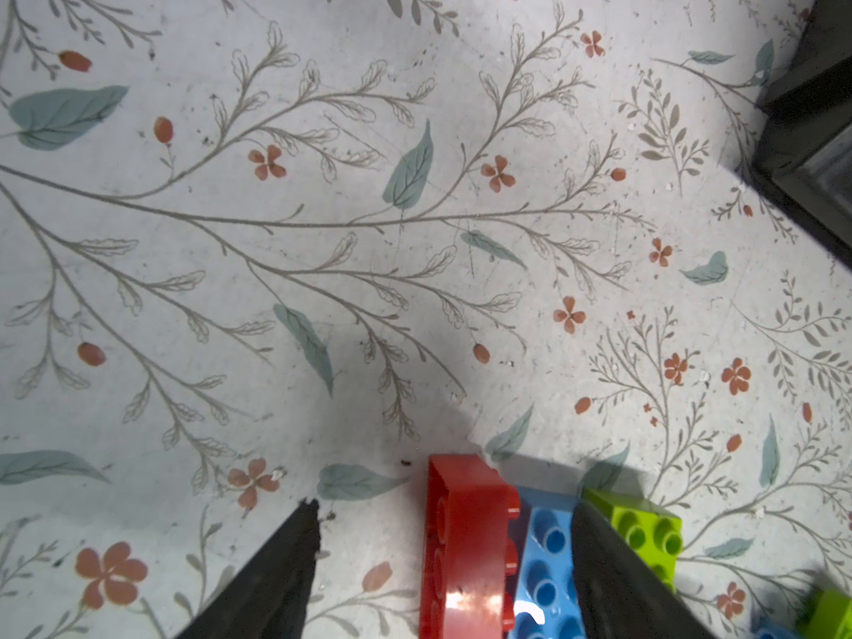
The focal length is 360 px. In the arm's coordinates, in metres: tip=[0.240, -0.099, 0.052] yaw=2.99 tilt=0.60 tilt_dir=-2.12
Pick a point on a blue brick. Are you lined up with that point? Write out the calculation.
Blue brick: pixel (545, 558)
Going straight down, the gripper lands at: (426, 492)
Offset right in the image ≈ 0.041 m
Offset up in the image ≈ -0.024 m
Image right, in the arm's axes = (cos(yaw), sin(yaw)) = (cos(2.99), sin(2.99)) = (-0.989, 0.151)
Image up, in the arm's axes = (-sin(yaw), cos(yaw)) = (-0.151, -0.989)
Move = offset right · image right + offset up · image up = 0.041 · (-0.989, 0.151) + (-0.024) · (-0.151, -0.989) = (-0.037, 0.030) m
Goal = tip + move = (0.240, -0.099) + (-0.037, 0.030) = (0.203, -0.069) m
Distance to move = √((-0.037)² + 0.030²) = 0.048 m
Lined up (within 0.02 m)? 0.048 ≥ 0.02, so no
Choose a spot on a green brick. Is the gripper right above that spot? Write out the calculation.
Green brick: pixel (649, 531)
Going straight down, the gripper lands at: (426, 492)
Offset right in the image ≈ 0.085 m
Offset up in the image ≈ -0.021 m
Image right, in the arm's axes = (cos(yaw), sin(yaw)) = (cos(2.99), sin(2.99)) = (-0.989, 0.151)
Image up, in the arm's axes = (-sin(yaw), cos(yaw)) = (-0.151, -0.989)
Move = offset right · image right + offset up · image up = 0.085 · (-0.989, 0.151) + (-0.021) · (-0.151, -0.989) = (-0.081, 0.034) m
Goal = tip + move = (0.240, -0.099) + (-0.081, 0.034) = (0.159, -0.065) m
Distance to move = √((-0.081)² + 0.034²) = 0.088 m
Lined up (within 0.02 m)? 0.088 ≥ 0.02, so no
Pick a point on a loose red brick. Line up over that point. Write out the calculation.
Loose red brick: pixel (468, 554)
Going straight down, the gripper lands at: (426, 492)
Offset right in the image ≈ 0.010 m
Offset up in the image ≈ -0.013 m
Image right, in the arm's axes = (cos(yaw), sin(yaw)) = (cos(2.99), sin(2.99)) = (-0.989, 0.151)
Image up, in the arm's axes = (-sin(yaw), cos(yaw)) = (-0.151, -0.989)
Move = offset right · image right + offset up · image up = 0.010 · (-0.989, 0.151) + (-0.013) · (-0.151, -0.989) = (-0.008, 0.014) m
Goal = tip + move = (0.240, -0.099) + (-0.008, 0.014) = (0.232, -0.085) m
Distance to move = √((-0.008)² + 0.014²) = 0.016 m
Lined up to begin with (within 0.02 m)? 0.016 < 0.02, so yes
